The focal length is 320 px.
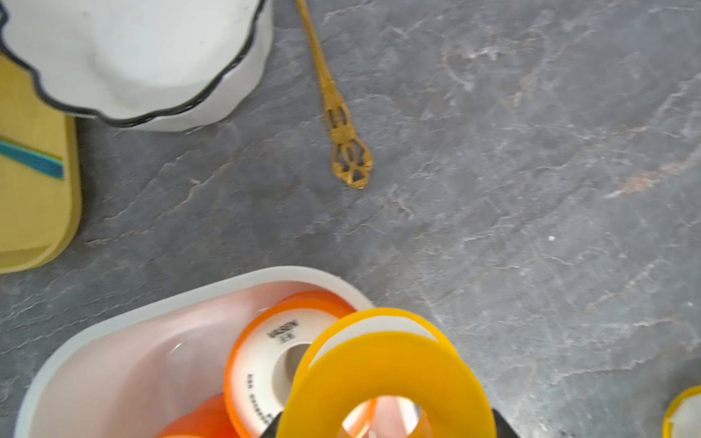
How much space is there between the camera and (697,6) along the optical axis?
0.659 feet

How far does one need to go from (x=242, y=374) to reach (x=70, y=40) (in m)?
0.206

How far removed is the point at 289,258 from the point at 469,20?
186mm

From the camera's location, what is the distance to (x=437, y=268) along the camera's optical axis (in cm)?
20.0

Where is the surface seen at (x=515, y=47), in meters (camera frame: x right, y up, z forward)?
(0.109, 0.105, 0.209)

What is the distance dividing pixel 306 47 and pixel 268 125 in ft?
0.175

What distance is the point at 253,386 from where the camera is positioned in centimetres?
15.0

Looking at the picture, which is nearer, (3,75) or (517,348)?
(517,348)

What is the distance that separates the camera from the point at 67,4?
215 millimetres

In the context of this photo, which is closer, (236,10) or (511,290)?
(511,290)

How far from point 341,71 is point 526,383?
221 mm

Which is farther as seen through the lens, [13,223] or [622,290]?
[13,223]

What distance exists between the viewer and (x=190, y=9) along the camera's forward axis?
0.718ft

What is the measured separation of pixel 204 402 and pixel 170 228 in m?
0.101

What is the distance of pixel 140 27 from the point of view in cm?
22.1

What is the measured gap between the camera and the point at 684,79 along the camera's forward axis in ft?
0.646

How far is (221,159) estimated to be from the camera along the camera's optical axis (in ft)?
0.716

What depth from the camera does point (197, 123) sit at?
207 mm

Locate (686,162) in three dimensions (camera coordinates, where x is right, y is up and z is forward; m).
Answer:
(0.220, 0.035, 0.191)

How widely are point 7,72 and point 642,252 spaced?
41.1cm

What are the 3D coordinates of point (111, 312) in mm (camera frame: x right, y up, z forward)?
(-146, -55, 215)
